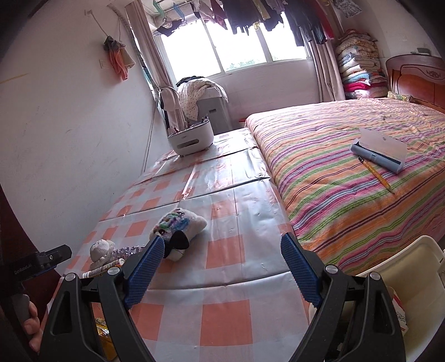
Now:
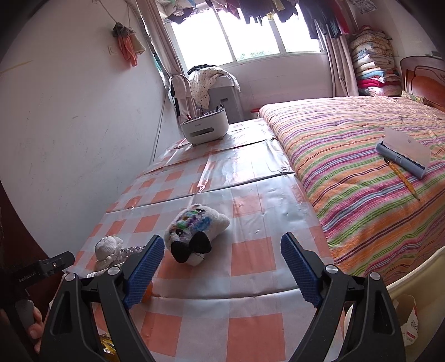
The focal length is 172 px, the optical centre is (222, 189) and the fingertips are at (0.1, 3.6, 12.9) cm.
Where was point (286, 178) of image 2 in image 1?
[261, 183]
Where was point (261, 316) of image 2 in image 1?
[231, 302]
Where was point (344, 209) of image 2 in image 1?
[314, 207]
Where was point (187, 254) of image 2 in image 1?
[168, 250]
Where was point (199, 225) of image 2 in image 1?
[179, 225]
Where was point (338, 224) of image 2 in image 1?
[308, 222]
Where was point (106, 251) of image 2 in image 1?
[99, 252]
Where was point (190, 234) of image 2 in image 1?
[170, 233]
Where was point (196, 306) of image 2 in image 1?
[176, 295]
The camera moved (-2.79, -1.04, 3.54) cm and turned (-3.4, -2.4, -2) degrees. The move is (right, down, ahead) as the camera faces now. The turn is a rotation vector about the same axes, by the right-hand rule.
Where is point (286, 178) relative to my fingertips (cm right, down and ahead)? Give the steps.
Match in image 1: (261, 183)
Lens distortion: too large to triangulate
Estimated depth ≈ 33.4 cm
Right of the camera ≈ 13.2 cm
Down from the camera ≈ -2.2 cm
From the fingertips = (right, down, depth) - fingertips = (13.2, -2.2, 33.4) - (0.1, 3.6, 12.9) = (13.1, -5.8, 20.5) cm
Between the fingers? no
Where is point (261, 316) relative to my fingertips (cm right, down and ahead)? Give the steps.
Match in image 1: (231, 302)
Lens distortion: too large to triangulate
Estimated depth ≈ 13.8 cm
Right of the camera ≈ 4.1 cm
Down from the camera ≈ 13.2 cm
From the fingertips = (right, down, depth) - fingertips = (4.1, 13.2, 13.8) - (0.1, 3.6, 12.9) = (4.0, 9.6, 0.9) cm
Between the fingers? no
